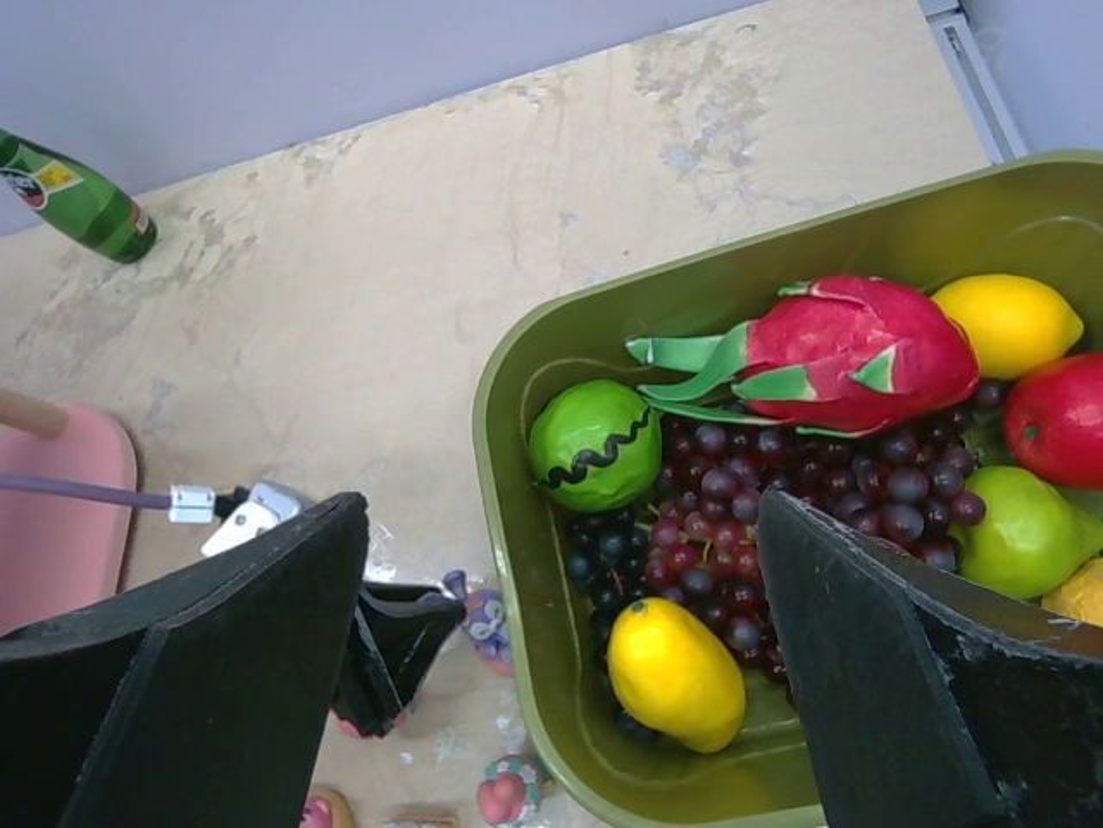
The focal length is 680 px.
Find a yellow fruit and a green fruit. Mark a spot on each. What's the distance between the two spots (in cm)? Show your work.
Yellow fruit: at (676, 673), depth: about 35.6 cm
Green fruit: at (592, 440), depth: about 38.8 cm
Gap across the image: about 12.9 cm
Depth gap = 38.8 - 35.6 = 3.2 cm
Total distance = sqrt(gap across the image^2 + depth gap^2) = sqrt(12.9^2 + 3.2^2) = 13.3 cm
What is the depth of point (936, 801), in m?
0.08
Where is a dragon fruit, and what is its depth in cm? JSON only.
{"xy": [828, 352], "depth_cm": 35.6}
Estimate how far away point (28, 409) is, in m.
0.58
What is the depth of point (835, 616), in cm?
10.6
